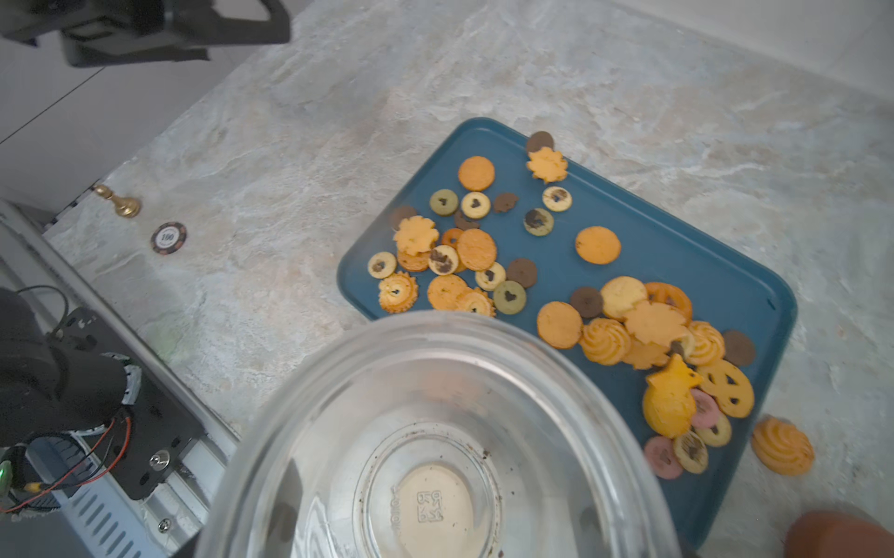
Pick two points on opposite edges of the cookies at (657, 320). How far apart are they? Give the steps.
Physical size ≈ 3.6 cm
Opposite edges: (653, 343), (661, 303)
Size in the image = √((661 - 653)² + (343 - 303)²) = 41 px
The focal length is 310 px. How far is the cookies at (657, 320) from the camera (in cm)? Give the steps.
Distance from the camera = focal length × physical size / size in the image = 310 × 3.6 / 41 = 27.2 cm
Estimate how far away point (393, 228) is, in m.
0.35
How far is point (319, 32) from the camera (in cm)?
47.7
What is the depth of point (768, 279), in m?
0.30
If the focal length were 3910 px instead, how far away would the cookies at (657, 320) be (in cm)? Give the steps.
Distance from the camera = focal length × physical size / size in the image = 3910 × 3.6 / 41 = 343.3 cm
